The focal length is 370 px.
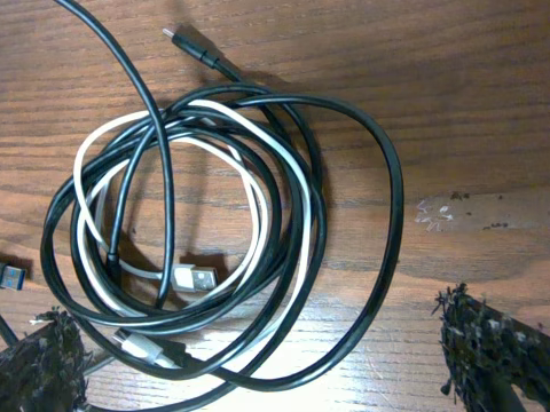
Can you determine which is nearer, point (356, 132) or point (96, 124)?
point (356, 132)

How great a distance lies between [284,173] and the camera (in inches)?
6.60

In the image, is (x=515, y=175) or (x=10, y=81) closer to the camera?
(x=515, y=175)

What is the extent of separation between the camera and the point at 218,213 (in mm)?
188

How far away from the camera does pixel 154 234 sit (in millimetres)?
194

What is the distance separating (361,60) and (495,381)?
145mm

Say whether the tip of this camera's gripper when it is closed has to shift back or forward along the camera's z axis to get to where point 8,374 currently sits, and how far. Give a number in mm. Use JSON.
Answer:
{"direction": "back", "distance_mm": 28}

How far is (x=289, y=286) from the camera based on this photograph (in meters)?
0.175

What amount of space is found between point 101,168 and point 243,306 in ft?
0.327

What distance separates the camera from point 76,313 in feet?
0.547

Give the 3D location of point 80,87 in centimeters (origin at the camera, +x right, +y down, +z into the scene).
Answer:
(-10.9, -6.7, 20.1)

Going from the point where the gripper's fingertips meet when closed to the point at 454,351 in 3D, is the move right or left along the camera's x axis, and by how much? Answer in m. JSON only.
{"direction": "right", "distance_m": 0.046}

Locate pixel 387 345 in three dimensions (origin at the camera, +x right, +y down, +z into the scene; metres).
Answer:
(0.052, 0.064, 0.174)

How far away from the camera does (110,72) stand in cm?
19.8

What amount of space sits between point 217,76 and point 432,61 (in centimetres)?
10.1

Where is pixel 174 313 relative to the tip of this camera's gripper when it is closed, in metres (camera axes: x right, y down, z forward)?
(-0.040, 0.015, 0.074)

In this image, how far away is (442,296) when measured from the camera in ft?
0.558

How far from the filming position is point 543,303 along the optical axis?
0.536 ft

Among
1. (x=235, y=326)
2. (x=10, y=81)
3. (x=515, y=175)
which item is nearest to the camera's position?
(x=515, y=175)

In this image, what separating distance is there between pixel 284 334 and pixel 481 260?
0.093 m

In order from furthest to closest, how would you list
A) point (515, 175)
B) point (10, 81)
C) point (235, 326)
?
point (10, 81) > point (235, 326) > point (515, 175)

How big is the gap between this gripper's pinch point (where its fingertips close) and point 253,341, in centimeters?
8.4

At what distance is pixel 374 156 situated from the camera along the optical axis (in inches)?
6.88

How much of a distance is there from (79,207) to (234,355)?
0.104m

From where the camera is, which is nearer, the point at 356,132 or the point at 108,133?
the point at 356,132

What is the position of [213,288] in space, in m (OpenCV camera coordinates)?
(-0.031, 0.041, 0.184)

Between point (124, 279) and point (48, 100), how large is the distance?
0.113 meters
